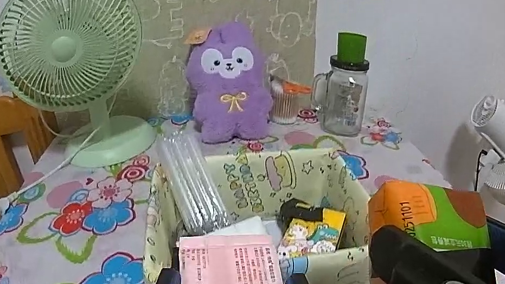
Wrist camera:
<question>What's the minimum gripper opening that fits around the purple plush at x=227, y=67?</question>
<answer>About 4.9 in</answer>
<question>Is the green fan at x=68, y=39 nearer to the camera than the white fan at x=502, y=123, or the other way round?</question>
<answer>The green fan</answer>
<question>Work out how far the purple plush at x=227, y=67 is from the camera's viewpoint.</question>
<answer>About 21.2 in</answer>
